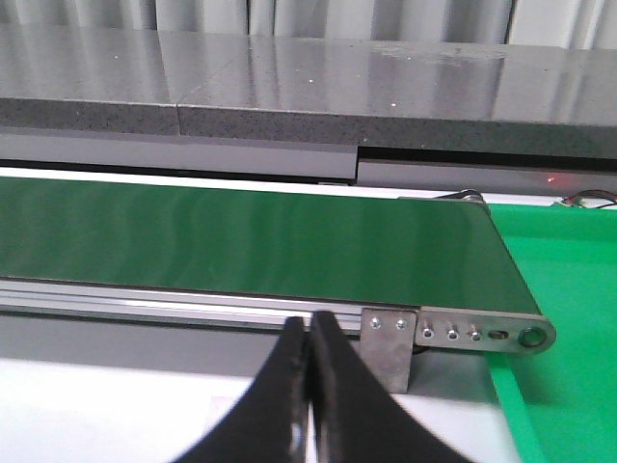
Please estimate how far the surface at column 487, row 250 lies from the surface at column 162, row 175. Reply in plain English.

Around 41.9 cm.

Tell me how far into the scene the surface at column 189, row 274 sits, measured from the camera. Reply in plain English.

Roughly 31.5 cm.

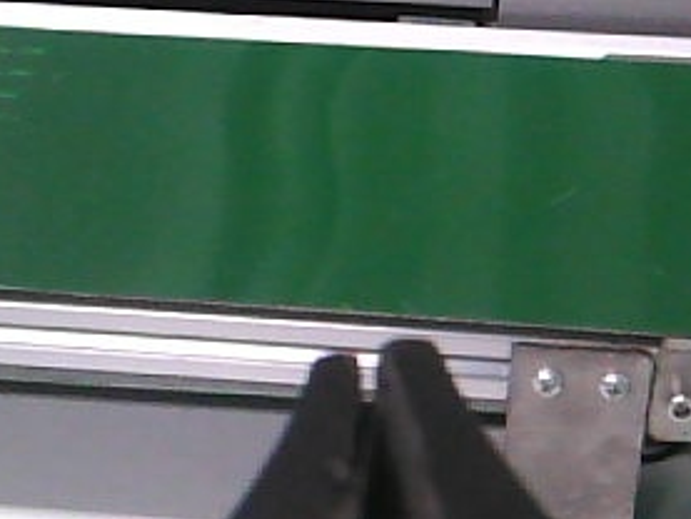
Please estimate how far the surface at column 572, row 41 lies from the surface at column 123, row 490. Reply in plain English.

Around 31.8 cm.

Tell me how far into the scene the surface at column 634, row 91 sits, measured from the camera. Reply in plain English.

Roughly 38.8 cm.

